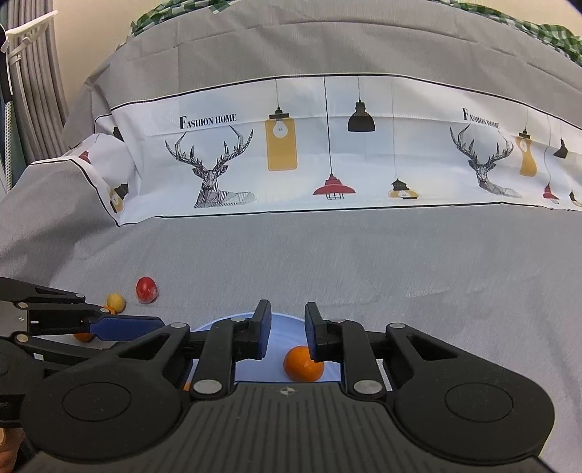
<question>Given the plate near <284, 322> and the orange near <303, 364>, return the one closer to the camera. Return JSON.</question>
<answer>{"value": "orange"}</answer>
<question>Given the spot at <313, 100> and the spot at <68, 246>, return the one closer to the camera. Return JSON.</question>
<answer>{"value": "spot at <68, 246>"}</answer>
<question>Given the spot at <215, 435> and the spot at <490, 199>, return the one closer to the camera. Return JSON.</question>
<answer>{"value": "spot at <215, 435>"}</answer>
